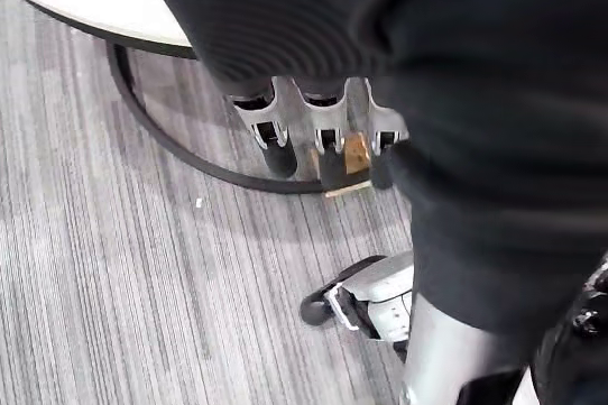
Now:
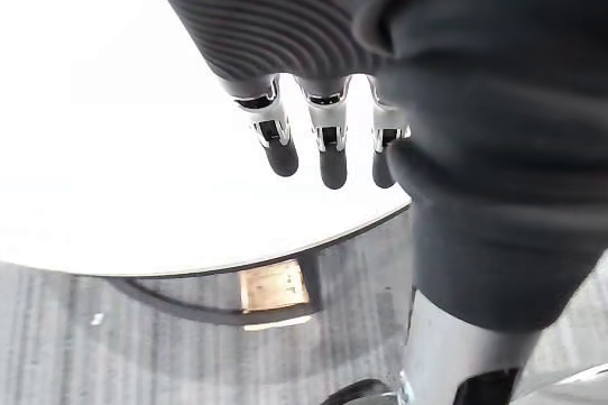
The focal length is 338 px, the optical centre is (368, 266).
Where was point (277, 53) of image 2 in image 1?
on the gripper
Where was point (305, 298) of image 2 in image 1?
hidden
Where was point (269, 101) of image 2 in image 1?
on the gripper
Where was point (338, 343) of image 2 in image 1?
hidden
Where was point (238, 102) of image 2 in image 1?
on the gripper
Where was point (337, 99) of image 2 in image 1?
on the gripper
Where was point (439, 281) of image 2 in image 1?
on the gripper
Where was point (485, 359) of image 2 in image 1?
on the gripper
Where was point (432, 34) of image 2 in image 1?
on the gripper
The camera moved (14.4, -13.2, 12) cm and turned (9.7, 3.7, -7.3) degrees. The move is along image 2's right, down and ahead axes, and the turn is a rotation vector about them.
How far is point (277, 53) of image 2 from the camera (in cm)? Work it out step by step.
Match in image 1: it moves with the camera, so can't triangulate
Depth by eye ≈ 7.9 cm
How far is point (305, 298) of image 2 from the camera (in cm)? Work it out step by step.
Match in image 1: hidden, so can't triangulate
Depth by eye ≈ 59.2 cm
